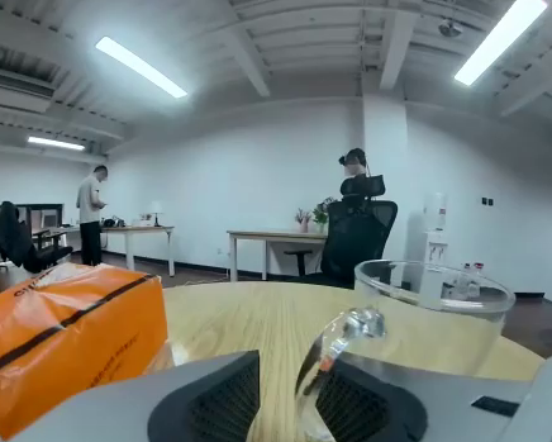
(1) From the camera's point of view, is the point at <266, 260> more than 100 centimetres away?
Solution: Yes.
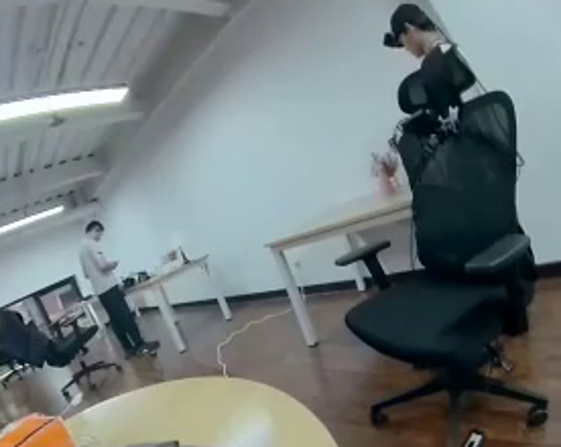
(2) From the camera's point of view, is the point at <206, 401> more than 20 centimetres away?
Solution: Yes.
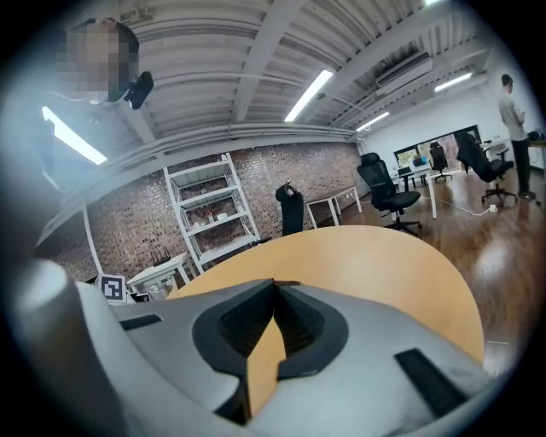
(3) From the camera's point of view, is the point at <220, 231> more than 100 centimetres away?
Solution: Yes.
